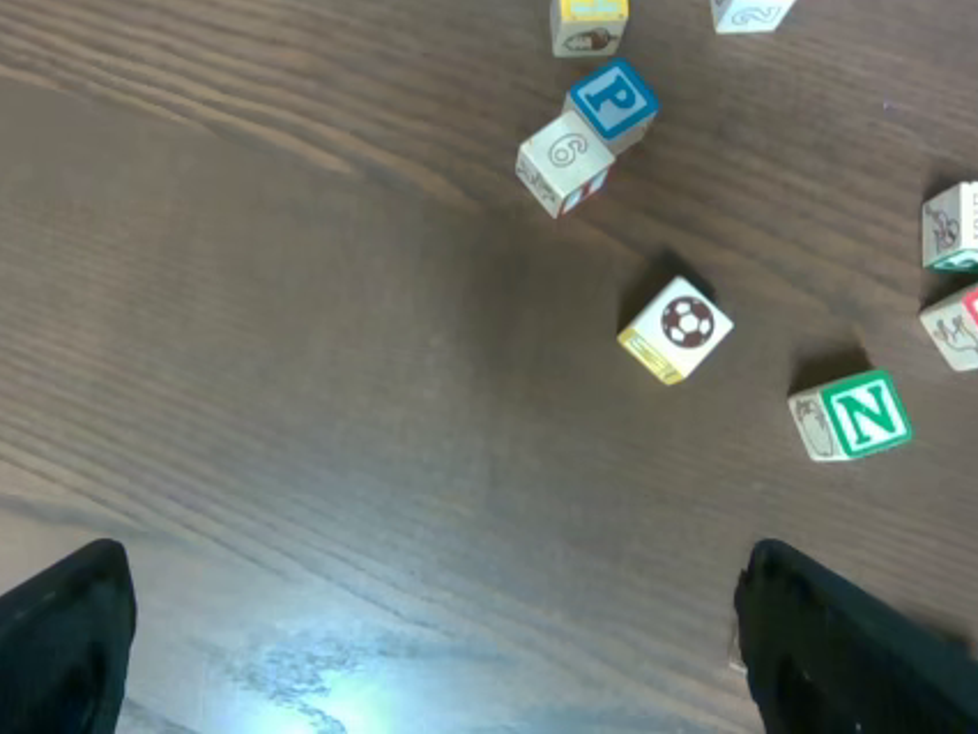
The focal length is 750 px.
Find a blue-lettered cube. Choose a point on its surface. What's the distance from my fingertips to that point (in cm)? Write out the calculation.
Where the fingertips would meet: pixel (420, 585), depth ≈ 9.5 cm
Blue-lettered cube: pixel (615, 102), depth ≈ 32.5 cm
Ahead = object depth - fingertip depth = 32.5 - 9.5 = 23.0 cm
Right of the fingertips ≈ 8.3 cm
Down from the fingertips ≈ -12.9 cm
Straight-line distance = sqrt(ahead^2 + right^2 + down^2) = sqrt(23.0^2 + 8.3^2 + (-12.9)^2) = 27.6 cm
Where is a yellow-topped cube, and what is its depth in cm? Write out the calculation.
Position in the image: (590, 1)
Edge pixels: (553, 9), (627, 9)
Apparent size = 627 - 553 = 74 px
Physical size ≈ 3.3 cm
Distance from the camera = focal length * physical size / apparent size = 750 * 3.3 / 74 = 33.4 cm
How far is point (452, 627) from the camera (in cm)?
31.1
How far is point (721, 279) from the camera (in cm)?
33.8
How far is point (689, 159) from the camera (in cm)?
35.0
